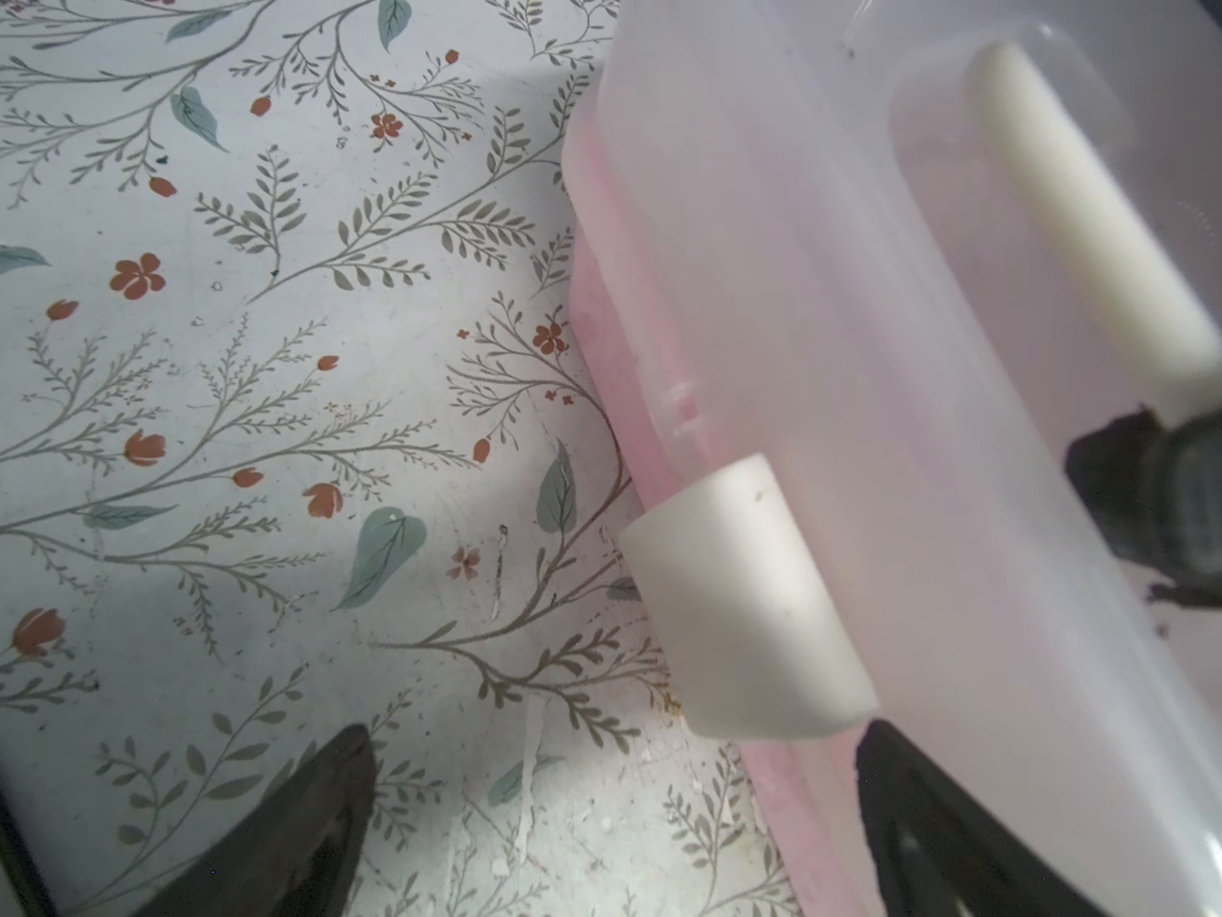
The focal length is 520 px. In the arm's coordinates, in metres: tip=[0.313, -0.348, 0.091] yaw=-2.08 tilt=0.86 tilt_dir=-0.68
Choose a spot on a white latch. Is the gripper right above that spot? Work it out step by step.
White latch: at (745, 603)
Spot straight below the gripper: (561, 722)
Offset right in the picture ≈ 0.023 m
Offset up in the picture ≈ 0.025 m
Picture right, in the arm's axes = (cos(yaw), sin(yaw)) = (cos(-2.08), sin(-2.08)) = (-0.487, -0.873)
Picture up, in the arm's axes = (-sin(yaw), cos(yaw)) = (0.873, -0.487)
Move = offset right · picture right + offset up · picture up = 0.023 · (-0.487, -0.873) + 0.025 · (0.873, -0.487) = (0.011, -0.032) m
New position = tip + move = (0.313, -0.348) + (0.011, -0.032) = (0.324, -0.380) m
Length of the move = √(0.011² + (-0.032)²) = 0.034 m
Lined up (within 0.02 m)? 0.034 ≥ 0.02, so no
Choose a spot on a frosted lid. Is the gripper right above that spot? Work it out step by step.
Frosted lid: at (911, 317)
Spot straight below the gripper: (561, 722)
Offset right in the picture ≈ 0.034 m
Offset up in the picture ≈ 0.059 m
Picture right, in the arm's axes = (cos(yaw), sin(yaw)) = (cos(-2.08), sin(-2.08)) = (-0.487, -0.873)
Picture up, in the arm's axes = (-sin(yaw), cos(yaw)) = (0.873, -0.487)
Move = offset right · picture right + offset up · picture up = 0.034 · (-0.487, -0.873) + 0.059 · (0.873, -0.487) = (0.035, -0.058) m
New position = tip + move = (0.313, -0.348) + (0.035, -0.058) = (0.348, -0.406) m
Length of the move = √(0.035² + (-0.058)²) = 0.068 m
Lined up (within 0.02 m)? 0.068 ≥ 0.02, so no
